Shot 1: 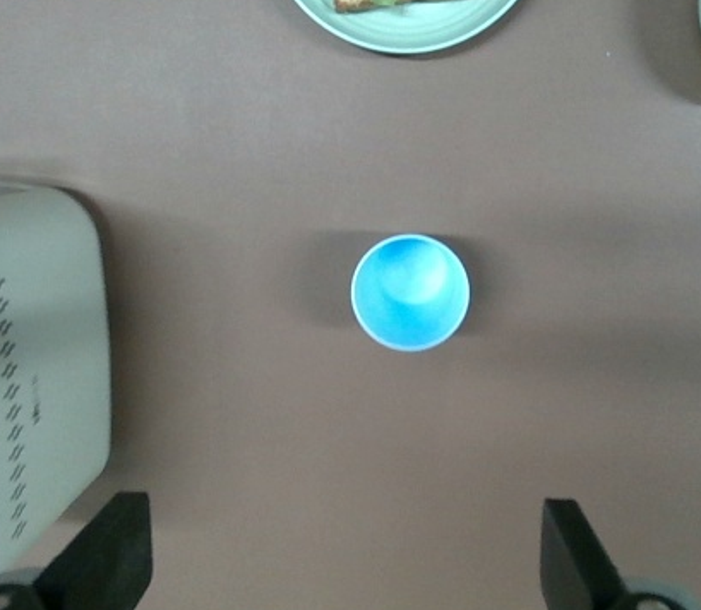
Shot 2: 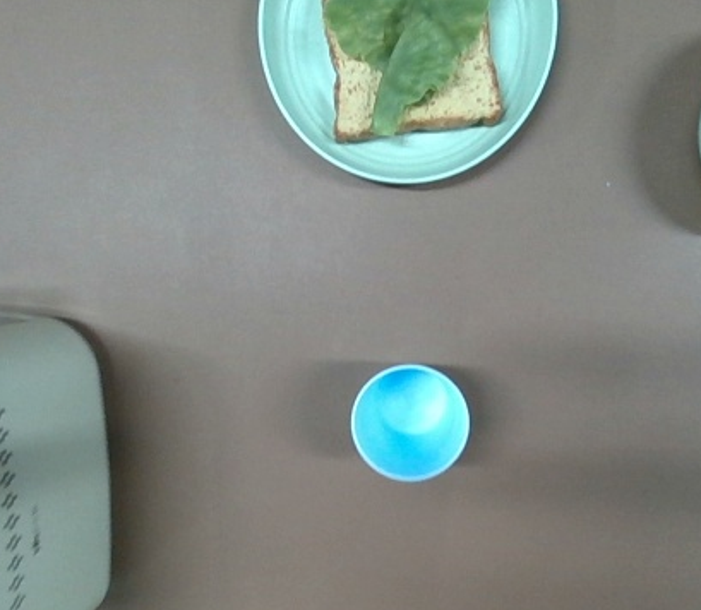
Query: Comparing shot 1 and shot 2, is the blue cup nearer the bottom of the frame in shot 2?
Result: yes
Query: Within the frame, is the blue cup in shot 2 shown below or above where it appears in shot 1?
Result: below
